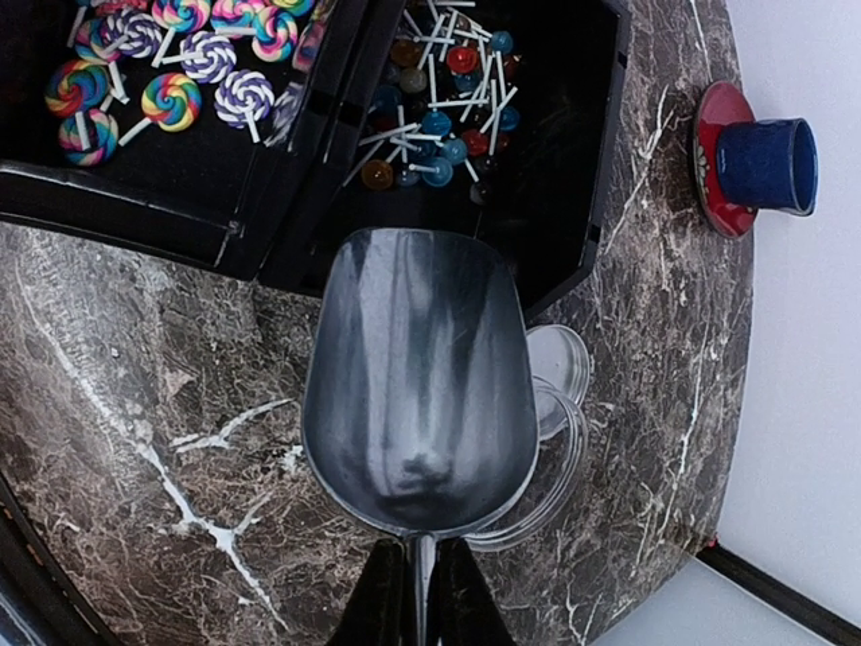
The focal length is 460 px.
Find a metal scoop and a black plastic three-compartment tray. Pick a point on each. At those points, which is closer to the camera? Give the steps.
Metal scoop: at (420, 427), depth ≈ 11.7 cm
Black plastic three-compartment tray: at (193, 187), depth ≈ 17.0 cm
Depths: 11.7 < 17.0
Closer to the camera: metal scoop
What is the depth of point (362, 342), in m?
0.13
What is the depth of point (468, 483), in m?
0.11
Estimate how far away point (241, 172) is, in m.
0.18
